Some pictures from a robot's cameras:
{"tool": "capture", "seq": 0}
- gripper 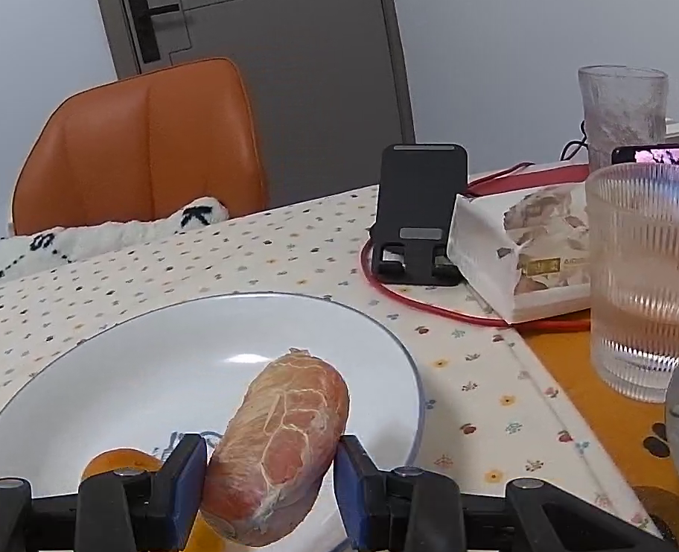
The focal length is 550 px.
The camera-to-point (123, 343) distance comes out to 293 mm.
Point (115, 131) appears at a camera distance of 815 mm.
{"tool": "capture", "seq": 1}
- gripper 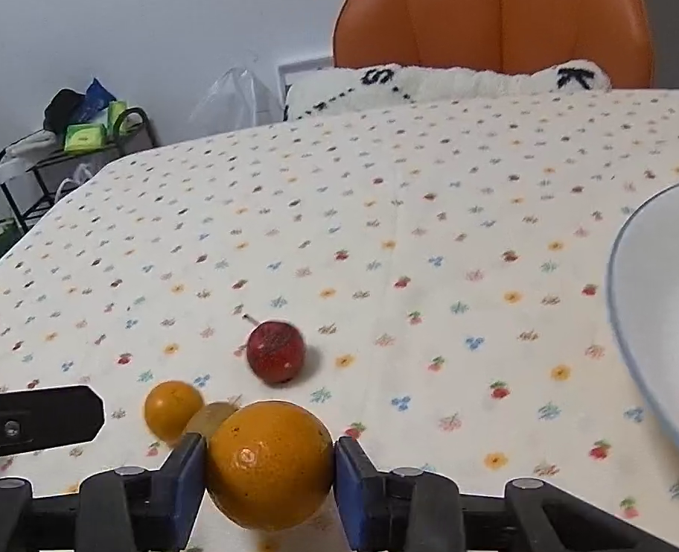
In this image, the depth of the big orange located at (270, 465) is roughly 118 mm.
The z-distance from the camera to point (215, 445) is 126 mm.
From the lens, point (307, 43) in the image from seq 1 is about 1608 mm away.
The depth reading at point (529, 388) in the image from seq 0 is 254 mm.
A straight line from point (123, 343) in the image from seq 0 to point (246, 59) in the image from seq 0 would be 1483 mm long.
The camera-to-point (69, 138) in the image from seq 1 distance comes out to 1666 mm.
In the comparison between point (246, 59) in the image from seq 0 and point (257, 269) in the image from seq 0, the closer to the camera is point (257, 269) in the image from seq 0.
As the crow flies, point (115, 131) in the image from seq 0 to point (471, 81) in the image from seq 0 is 875 mm.
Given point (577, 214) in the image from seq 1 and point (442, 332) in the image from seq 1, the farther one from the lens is point (577, 214) in the image from seq 1.
